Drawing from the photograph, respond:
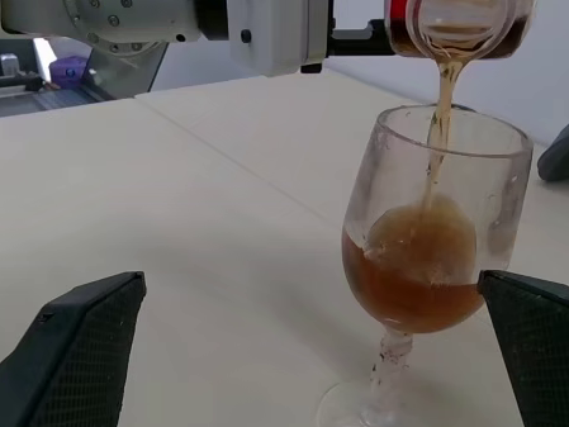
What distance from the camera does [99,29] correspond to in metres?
0.24

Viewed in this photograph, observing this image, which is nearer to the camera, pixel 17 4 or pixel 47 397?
pixel 47 397

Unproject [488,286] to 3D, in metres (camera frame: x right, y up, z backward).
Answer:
(0.041, -0.015, -0.102)

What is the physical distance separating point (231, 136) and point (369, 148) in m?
0.46

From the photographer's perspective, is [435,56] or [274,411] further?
[274,411]

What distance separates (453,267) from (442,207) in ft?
0.08

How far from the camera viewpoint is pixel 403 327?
209mm

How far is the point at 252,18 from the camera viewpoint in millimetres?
213

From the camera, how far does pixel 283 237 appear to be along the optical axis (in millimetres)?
434

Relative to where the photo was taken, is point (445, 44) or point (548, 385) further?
point (445, 44)

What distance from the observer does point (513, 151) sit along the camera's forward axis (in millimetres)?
198

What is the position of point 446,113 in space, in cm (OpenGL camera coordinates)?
(6.1, 3.8, -19.4)

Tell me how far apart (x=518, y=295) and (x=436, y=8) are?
12.0 centimetres

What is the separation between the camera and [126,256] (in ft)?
1.29

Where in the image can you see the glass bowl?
[434,266]

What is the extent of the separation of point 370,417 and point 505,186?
6.33 inches

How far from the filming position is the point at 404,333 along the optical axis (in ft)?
0.74

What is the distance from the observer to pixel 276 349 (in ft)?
1.05
